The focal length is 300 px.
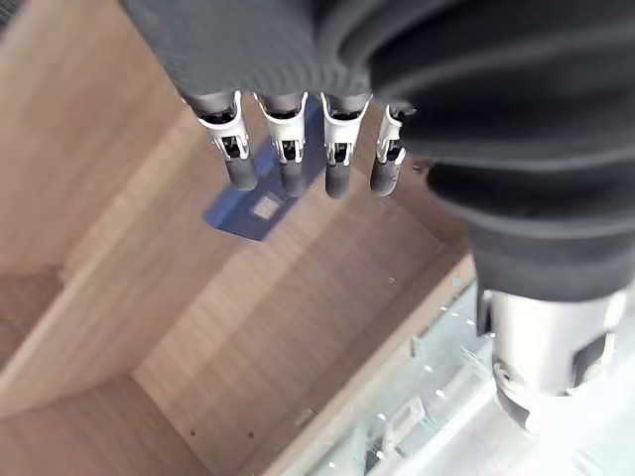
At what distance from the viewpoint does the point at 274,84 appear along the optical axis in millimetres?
87

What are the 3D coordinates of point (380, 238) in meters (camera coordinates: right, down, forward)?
(0.102, -0.017, 0.573)

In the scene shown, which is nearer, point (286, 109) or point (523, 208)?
point (523, 208)

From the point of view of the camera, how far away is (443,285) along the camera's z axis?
1.054 ft

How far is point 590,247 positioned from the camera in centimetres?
5.2

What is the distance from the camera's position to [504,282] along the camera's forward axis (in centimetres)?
7.1

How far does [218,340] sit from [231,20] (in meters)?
0.611

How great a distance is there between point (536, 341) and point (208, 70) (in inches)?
4.42

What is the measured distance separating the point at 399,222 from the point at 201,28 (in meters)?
0.530

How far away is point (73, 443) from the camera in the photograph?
1.419ft

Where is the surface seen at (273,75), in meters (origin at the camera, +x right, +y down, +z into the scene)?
(-0.015, -0.047, 0.083)

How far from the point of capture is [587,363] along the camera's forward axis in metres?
0.074

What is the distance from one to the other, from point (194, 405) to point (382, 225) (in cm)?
50.7

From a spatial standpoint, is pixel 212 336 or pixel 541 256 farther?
pixel 212 336

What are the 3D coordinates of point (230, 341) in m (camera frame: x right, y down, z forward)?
(-0.190, 0.185, 0.593)

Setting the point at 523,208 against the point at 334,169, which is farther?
the point at 334,169

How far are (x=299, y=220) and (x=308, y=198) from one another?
4.7 centimetres

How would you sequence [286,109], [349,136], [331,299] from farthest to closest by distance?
[331,299] > [349,136] > [286,109]

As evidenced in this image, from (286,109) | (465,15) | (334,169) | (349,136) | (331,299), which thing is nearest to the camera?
(465,15)

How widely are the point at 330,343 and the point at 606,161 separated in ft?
1.828

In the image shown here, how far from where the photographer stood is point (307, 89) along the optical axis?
0.088 m

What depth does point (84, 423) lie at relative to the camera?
1.538ft

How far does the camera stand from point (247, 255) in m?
0.601
